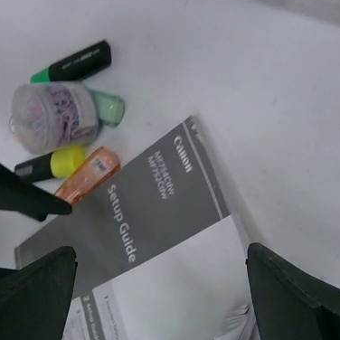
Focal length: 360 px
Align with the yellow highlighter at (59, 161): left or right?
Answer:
From what I can see, left.
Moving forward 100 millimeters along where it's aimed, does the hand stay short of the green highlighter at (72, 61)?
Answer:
Yes.
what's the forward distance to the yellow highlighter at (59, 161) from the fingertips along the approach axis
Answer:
It's 17.7 centimeters.
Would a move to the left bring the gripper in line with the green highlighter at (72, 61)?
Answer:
Yes.
